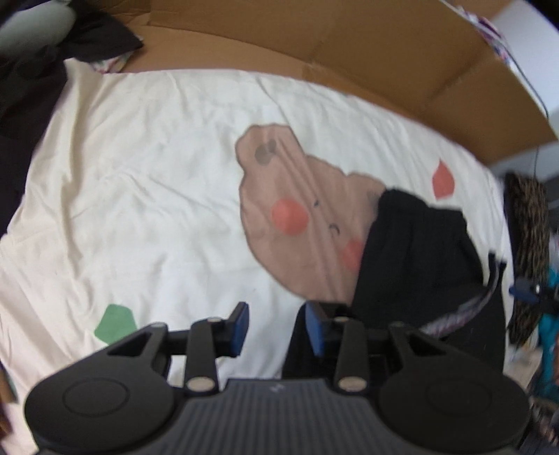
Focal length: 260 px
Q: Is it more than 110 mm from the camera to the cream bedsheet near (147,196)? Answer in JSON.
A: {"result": true}
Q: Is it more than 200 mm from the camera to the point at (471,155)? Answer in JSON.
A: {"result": true}
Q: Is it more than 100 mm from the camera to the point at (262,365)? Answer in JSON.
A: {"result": true}
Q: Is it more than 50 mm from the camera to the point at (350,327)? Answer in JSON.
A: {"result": true}
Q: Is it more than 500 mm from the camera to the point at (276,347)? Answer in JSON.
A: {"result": false}
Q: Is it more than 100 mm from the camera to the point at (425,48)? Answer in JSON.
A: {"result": true}
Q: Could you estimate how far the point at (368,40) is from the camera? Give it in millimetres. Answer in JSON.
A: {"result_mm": 299}
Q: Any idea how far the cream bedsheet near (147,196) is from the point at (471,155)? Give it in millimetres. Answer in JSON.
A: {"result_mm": 519}
